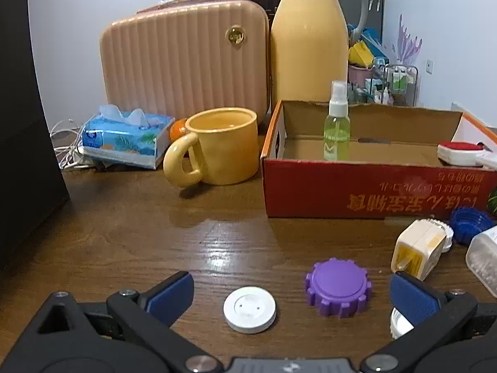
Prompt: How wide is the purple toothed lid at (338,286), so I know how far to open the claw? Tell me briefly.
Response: About 5.2 cm across.

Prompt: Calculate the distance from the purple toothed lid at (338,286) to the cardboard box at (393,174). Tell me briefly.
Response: That's roughly 12.9 cm.

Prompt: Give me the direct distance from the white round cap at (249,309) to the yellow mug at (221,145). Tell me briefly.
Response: I get 20.9 cm.

